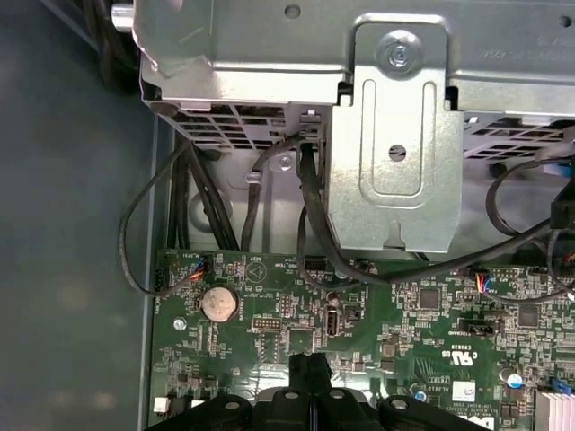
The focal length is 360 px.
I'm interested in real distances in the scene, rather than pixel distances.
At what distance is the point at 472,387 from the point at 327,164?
0.543 ft

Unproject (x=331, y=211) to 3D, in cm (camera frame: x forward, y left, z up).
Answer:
(13.0, -1.7, 0.3)

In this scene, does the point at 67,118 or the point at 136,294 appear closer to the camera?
the point at 67,118

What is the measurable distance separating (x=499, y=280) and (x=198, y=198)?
18.9 cm

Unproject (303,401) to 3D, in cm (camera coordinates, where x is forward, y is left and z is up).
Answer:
(9.9, -0.5, -5.1)

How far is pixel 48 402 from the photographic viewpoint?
0.128 meters

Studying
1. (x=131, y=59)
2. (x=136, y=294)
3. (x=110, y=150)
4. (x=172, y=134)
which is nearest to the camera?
(x=131, y=59)

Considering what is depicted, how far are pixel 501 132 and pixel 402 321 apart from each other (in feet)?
0.375

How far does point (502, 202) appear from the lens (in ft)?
0.729

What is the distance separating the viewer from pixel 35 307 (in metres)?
0.120

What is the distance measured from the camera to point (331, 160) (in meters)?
0.131

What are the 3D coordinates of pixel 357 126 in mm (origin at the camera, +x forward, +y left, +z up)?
(130, -26, 34)

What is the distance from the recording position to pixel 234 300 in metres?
0.205

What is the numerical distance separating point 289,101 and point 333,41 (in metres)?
0.027

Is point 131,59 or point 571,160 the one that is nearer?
point 131,59

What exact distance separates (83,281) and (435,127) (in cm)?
15.1

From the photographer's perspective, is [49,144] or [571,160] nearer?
[49,144]

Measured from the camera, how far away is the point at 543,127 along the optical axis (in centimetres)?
14.8

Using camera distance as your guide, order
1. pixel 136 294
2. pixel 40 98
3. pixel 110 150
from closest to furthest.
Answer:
pixel 40 98, pixel 110 150, pixel 136 294

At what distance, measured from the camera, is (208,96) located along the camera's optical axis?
13.3 centimetres

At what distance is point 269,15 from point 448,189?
0.300 feet

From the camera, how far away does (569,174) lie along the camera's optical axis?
19.9cm

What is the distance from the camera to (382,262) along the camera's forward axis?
210 millimetres
